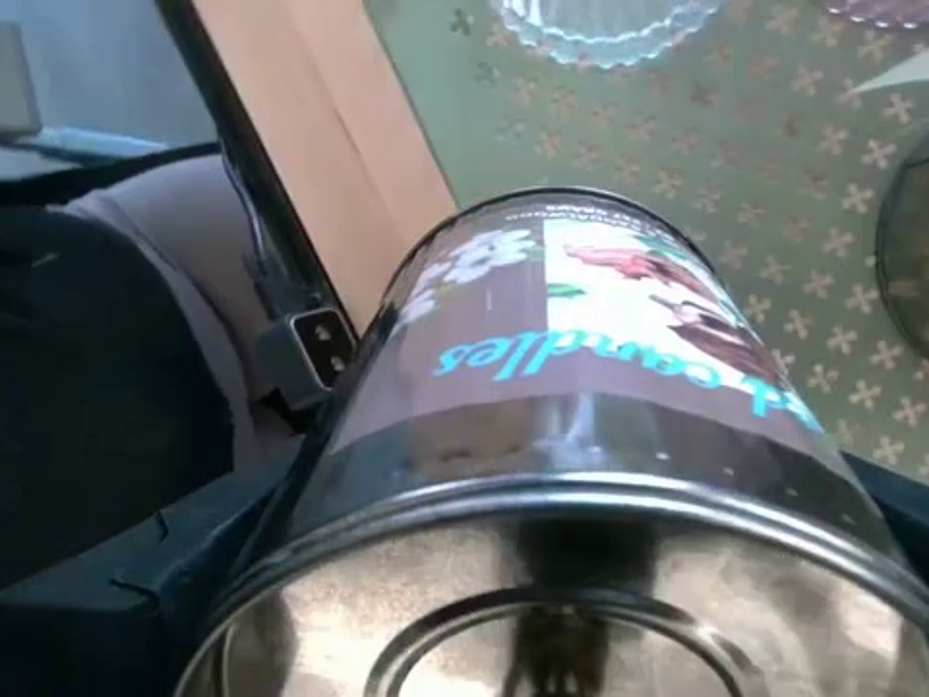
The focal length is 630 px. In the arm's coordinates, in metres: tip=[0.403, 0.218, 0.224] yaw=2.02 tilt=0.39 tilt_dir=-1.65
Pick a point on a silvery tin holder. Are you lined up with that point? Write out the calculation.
Silvery tin holder: pixel (583, 330)
Going straight down, the gripper lands at: (559, 455)
Offset right in the picture ≈ 0.009 m
Offset up in the picture ≈ 0.026 m
Picture right, in the arm's axes = (cos(yaw), sin(yaw)) = (cos(2.02), sin(2.02)) = (-0.434, 0.901)
Picture up, in the arm's axes = (-sin(yaw), cos(yaw)) = (-0.901, -0.434)
Move = offset right × picture right + offset up × picture up = 0.009 × (-0.434, 0.901) + 0.026 × (-0.901, -0.434) = (-0.027, -0.003) m
Target = tip + move = (0.403, 0.218) + (-0.027, -0.003) = (0.376, 0.215) m
Distance to move = √((-0.027)² + (-0.003)²) = 0.027 m
Lined up (within 0.02 m)? 0.027 ≥ 0.02, so no
